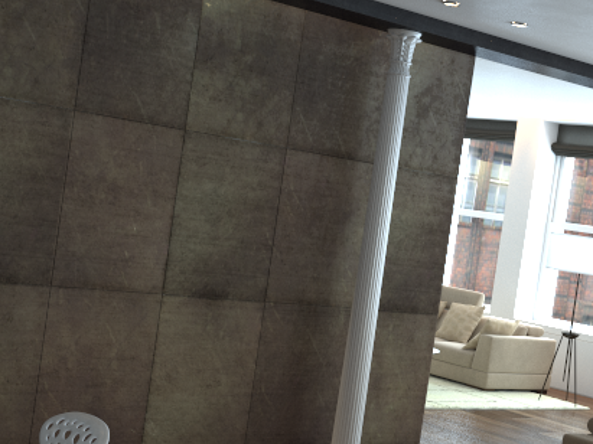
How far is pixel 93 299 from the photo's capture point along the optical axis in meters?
7.66

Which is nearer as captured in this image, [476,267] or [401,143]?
[401,143]

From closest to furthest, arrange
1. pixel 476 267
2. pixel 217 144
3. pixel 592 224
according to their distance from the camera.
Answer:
pixel 217 144 < pixel 592 224 < pixel 476 267

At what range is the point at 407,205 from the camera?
9.00 m

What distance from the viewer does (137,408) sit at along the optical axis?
7.90m

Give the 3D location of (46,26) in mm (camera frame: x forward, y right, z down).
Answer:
(7334, -1355, -1072)

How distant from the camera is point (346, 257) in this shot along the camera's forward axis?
28.6 ft

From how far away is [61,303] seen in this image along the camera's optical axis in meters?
7.54

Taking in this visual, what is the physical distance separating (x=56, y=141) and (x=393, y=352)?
9.58 ft

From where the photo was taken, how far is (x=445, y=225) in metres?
9.23

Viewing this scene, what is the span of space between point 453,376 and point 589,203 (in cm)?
274

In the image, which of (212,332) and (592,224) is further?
(592,224)

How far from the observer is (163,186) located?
786 centimetres

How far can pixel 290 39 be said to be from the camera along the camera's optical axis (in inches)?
326

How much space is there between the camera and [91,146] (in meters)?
7.56

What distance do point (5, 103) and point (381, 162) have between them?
2.47m

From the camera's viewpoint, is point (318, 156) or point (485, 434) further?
point (485, 434)

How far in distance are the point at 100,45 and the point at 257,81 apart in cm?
108

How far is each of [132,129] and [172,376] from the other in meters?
1.54

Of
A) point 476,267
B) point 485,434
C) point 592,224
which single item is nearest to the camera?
point 485,434

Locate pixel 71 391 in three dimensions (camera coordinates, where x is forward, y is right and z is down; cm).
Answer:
(763, -129, 99)

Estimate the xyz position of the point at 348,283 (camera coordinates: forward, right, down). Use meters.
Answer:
(8.76, 0.36, 0.42)

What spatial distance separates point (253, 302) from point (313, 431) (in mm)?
1062
